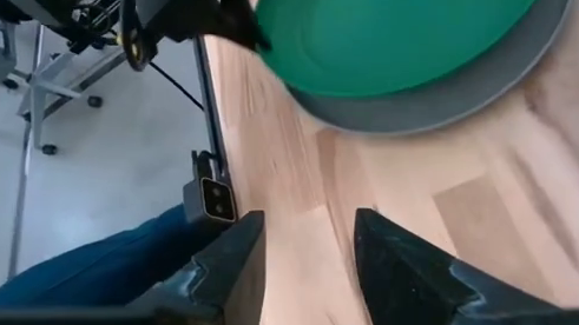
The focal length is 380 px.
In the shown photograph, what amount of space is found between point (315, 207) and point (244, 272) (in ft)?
0.946

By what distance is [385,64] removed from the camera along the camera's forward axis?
33.3cm

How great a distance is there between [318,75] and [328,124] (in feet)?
0.149

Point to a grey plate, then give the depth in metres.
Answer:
(466, 90), 0.301 metres

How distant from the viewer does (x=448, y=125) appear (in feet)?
1.036

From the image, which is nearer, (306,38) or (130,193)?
(306,38)

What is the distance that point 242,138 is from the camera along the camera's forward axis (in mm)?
428

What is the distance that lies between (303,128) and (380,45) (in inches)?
4.22

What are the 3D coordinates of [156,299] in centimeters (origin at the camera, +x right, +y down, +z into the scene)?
(-2.0, 2.1, 5.8)

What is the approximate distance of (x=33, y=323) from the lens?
34 mm

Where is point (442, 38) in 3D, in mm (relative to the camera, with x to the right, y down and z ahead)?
(125, -102, 316)

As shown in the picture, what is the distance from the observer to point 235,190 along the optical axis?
1.350ft

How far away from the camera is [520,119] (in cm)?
29.0

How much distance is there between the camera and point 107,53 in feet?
6.747

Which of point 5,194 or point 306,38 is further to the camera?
point 5,194

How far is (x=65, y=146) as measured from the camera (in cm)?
207.2

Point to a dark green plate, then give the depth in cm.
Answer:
(396, 8), 35.1 cm

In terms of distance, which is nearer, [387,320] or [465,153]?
[387,320]

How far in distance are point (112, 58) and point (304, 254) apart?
80.22 inches
